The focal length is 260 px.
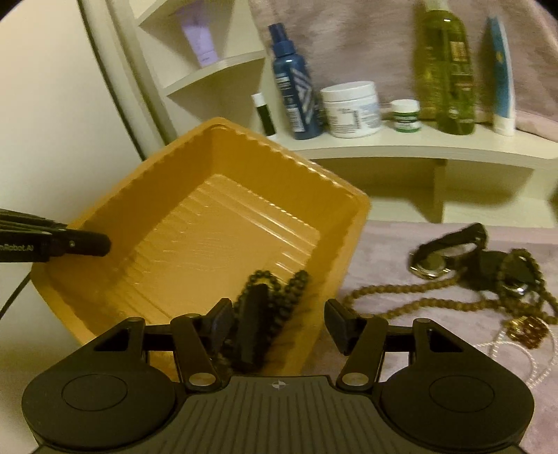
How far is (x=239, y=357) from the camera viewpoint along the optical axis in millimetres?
174

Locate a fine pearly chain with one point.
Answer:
(532, 362)

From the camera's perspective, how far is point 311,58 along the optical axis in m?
0.266

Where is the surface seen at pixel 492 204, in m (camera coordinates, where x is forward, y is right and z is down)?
(0.256, 0.290, -0.052)

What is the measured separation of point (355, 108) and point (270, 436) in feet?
0.931

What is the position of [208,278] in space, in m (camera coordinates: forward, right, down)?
(0.251, -0.066, 0.034)

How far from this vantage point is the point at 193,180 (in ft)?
0.958

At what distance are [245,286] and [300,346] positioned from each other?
10.0 centimetres

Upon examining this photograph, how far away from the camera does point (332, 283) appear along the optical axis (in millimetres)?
204

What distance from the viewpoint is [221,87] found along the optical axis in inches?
14.57

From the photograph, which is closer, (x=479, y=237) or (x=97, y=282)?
(x=479, y=237)

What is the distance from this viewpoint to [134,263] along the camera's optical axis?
0.779ft

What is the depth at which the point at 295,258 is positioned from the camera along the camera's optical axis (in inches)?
11.17

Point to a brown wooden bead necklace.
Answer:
[402,288]

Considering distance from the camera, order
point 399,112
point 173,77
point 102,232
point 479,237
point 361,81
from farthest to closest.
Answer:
point 173,77 → point 361,81 → point 399,112 → point 102,232 → point 479,237

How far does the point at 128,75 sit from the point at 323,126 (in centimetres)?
40.2

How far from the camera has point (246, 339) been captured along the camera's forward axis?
7.26 inches

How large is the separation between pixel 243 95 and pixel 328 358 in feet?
1.251

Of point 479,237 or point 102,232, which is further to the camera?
point 102,232
